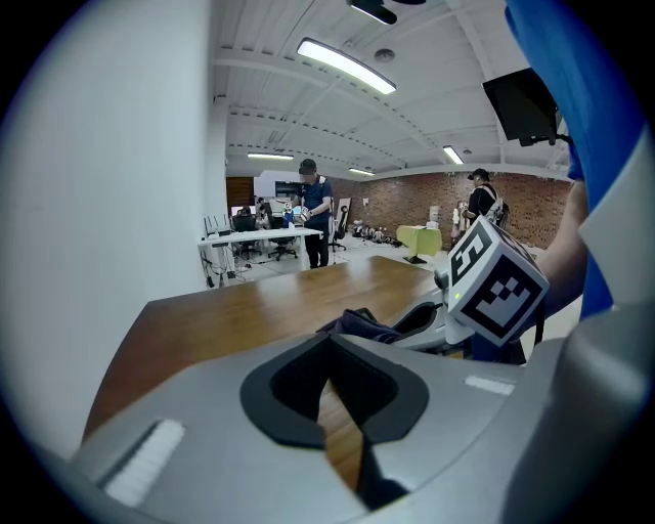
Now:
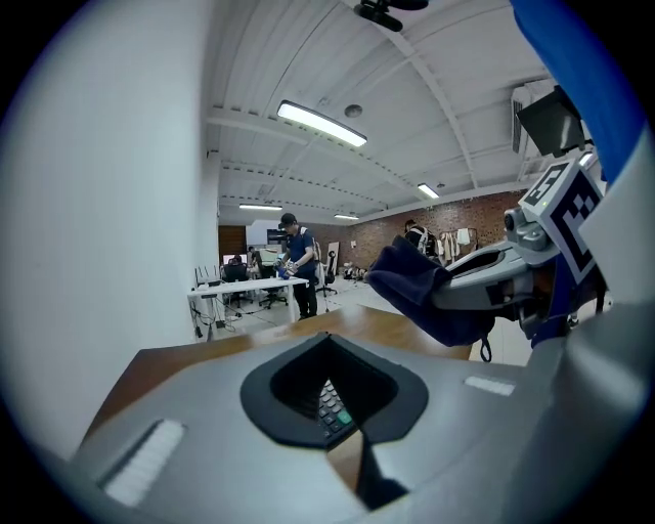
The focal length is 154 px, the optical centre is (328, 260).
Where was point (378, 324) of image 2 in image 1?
[401, 277]
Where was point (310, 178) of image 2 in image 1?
[326, 126]
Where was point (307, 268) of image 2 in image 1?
[321, 219]
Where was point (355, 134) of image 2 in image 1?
[383, 80]
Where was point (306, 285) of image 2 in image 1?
[320, 236]
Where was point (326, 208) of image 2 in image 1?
[341, 160]
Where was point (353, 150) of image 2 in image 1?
[378, 99]
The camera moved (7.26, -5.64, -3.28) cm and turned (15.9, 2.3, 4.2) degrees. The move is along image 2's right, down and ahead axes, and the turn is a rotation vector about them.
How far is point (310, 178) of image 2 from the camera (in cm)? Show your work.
Same point in image 1: (326, 126)
Lens distortion: too large to triangulate
Depth by eye ≈ 284.7 cm
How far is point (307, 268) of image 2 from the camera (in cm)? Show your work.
Same point in image 1: (321, 219)
Lens distortion: small
Without the rotation = (321, 219) rotated by (-15.9, -2.3, -4.2) degrees = (314, 263)
Shift in x = 314 − 307 = 7 px, too small to triangulate
Depth by eye ≈ 177.8 cm
